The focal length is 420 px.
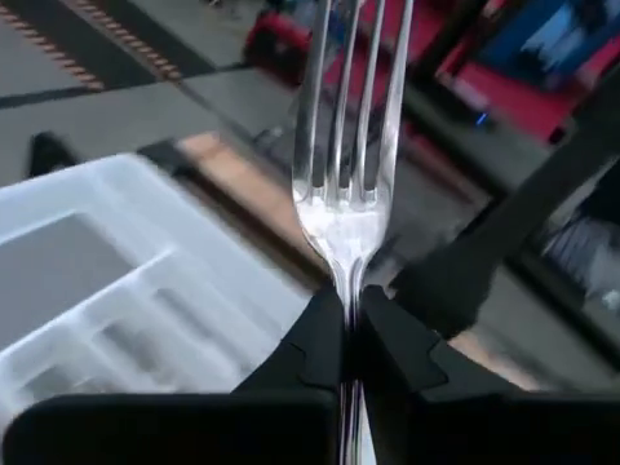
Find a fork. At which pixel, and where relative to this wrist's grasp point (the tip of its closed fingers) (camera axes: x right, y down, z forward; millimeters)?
[346, 230], offset (0, -21, -8)

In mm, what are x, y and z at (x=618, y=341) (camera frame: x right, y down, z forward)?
(528, 187, 712)

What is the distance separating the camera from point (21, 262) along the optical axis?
1.137 ft

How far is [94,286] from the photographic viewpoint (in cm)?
36.8

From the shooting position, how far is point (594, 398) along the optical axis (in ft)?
0.116

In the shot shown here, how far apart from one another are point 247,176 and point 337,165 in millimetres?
529

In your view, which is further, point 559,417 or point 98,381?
point 98,381

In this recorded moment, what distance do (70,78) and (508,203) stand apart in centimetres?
228.8

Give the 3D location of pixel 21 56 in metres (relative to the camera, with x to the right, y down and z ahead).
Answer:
(-1.403, -0.856, 2.003)

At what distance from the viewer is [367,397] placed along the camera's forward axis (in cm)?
8.3

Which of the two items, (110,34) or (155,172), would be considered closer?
(155,172)

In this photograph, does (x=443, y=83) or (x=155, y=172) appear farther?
(x=443, y=83)

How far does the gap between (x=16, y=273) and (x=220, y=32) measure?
3.584 m

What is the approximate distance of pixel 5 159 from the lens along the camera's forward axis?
153.4 cm

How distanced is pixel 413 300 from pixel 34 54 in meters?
2.391

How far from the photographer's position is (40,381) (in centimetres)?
28.1

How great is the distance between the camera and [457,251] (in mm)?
414

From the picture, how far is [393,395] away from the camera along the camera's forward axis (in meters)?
0.068
